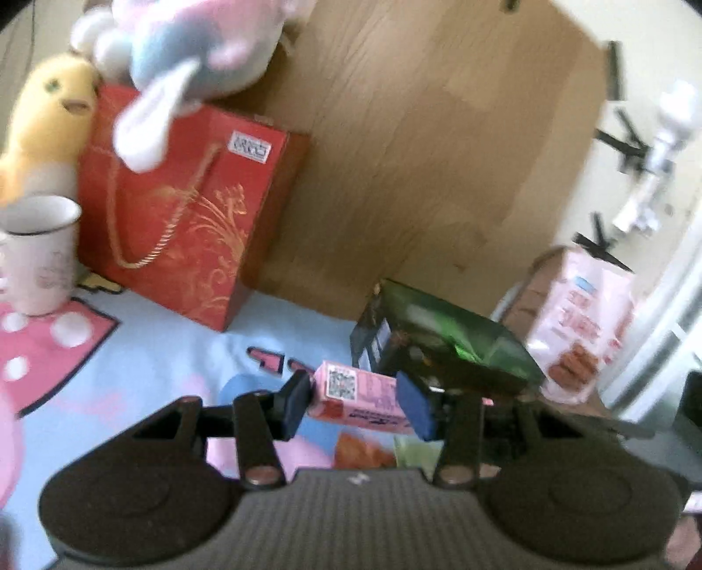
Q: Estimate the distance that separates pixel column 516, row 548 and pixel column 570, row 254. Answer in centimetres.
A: 48.3 cm
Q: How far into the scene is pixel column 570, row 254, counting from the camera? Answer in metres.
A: 0.410 m
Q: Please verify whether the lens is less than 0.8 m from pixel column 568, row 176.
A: yes
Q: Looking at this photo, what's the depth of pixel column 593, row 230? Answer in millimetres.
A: 439 mm
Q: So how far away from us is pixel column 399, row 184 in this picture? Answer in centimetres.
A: 37.3 cm
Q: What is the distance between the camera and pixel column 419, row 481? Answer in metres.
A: 0.058 m
